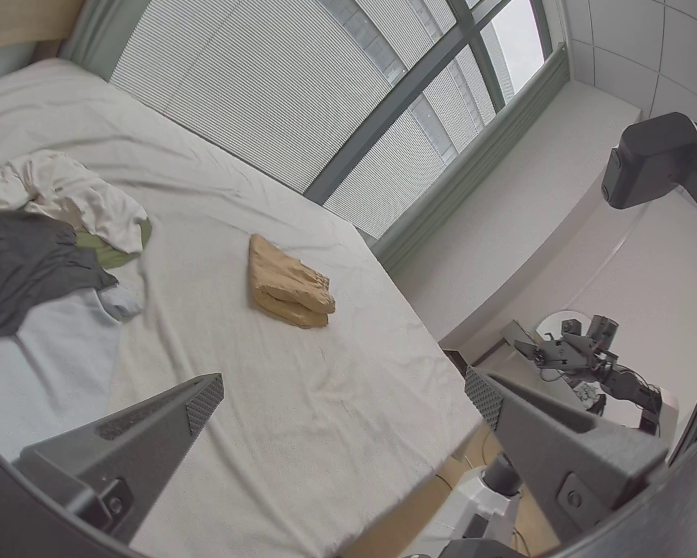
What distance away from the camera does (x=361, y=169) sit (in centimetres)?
163.5

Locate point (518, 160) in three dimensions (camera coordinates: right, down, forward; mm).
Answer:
(1504, -992, 1869)

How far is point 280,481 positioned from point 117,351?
29.9 centimetres

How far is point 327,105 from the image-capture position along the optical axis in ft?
4.245

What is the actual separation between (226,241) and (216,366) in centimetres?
36.6

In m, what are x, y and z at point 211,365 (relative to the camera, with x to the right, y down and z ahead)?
(-0.224, 0.148, 0.390)

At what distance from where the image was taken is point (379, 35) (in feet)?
3.531

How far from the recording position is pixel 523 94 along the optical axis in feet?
5.133

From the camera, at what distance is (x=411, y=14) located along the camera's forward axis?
1.027 m

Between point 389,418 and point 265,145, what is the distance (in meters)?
1.411

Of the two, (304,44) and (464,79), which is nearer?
(304,44)

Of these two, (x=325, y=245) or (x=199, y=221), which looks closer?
(x=199, y=221)

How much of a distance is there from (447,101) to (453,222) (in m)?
1.016

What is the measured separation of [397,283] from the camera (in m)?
2.390

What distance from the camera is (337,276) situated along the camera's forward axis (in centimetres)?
100.6

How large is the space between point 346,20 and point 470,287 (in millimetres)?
2041

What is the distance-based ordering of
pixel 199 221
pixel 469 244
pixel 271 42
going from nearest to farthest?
pixel 199 221, pixel 271 42, pixel 469 244

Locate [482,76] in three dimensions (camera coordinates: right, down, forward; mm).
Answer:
(1052, -1502, 1477)

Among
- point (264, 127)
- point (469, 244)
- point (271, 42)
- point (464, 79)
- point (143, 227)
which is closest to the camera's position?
point (143, 227)

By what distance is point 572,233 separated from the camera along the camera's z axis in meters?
1.997

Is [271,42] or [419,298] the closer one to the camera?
[271,42]

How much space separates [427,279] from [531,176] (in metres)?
1.281

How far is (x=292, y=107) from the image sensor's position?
1.210 meters
